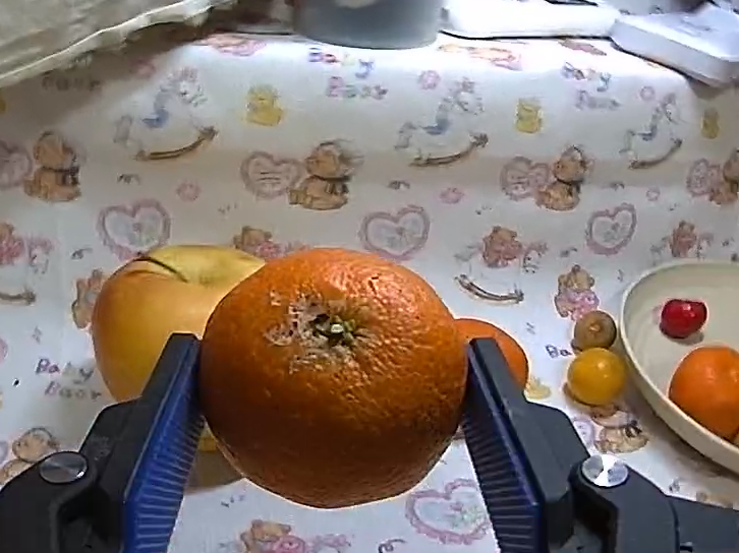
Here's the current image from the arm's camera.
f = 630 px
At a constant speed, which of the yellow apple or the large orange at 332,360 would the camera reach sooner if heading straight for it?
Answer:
the large orange
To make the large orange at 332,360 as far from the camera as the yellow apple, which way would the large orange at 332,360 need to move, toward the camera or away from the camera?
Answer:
away from the camera
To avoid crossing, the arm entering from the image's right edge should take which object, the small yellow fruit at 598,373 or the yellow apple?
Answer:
the small yellow fruit
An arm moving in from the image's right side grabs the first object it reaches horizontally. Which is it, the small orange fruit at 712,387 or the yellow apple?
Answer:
the small orange fruit
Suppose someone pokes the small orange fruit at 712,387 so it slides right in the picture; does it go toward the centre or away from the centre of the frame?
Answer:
away from the centre
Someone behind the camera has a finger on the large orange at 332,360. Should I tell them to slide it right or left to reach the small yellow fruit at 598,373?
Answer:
right
